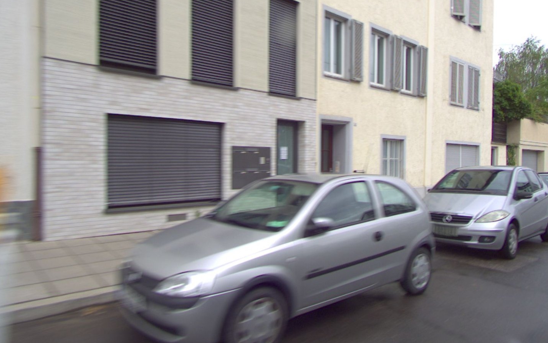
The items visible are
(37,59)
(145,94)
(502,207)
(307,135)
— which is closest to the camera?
(37,59)

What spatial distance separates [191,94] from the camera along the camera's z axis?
7663mm

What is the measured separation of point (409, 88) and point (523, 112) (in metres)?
10.5

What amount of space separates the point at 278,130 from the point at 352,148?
9.41 ft

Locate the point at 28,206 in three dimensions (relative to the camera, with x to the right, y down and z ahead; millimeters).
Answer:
(-3879, 536, 6007)

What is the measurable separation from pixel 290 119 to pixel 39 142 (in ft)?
18.6

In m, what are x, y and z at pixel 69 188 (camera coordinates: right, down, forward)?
(-3.38, 0.27, 6.29)

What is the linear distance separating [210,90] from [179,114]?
831mm

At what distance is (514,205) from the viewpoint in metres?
6.56

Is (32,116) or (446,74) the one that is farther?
(446,74)

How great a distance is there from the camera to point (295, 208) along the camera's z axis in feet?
16.3

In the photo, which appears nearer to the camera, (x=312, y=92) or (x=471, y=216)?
(x=471, y=216)

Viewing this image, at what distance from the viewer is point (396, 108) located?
13.0 metres

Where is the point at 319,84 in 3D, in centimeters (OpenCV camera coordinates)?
(125, -229, 1041)

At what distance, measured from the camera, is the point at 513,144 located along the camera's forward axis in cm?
2058

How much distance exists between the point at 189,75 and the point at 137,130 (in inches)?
63.6

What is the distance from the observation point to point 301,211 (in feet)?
16.0

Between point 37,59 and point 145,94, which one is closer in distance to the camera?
point 37,59

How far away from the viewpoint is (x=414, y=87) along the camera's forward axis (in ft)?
45.6

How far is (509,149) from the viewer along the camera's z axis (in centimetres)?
1985

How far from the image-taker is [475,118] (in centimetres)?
1700

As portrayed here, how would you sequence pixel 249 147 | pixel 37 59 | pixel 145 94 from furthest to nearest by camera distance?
pixel 249 147 → pixel 145 94 → pixel 37 59

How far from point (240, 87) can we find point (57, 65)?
358 cm
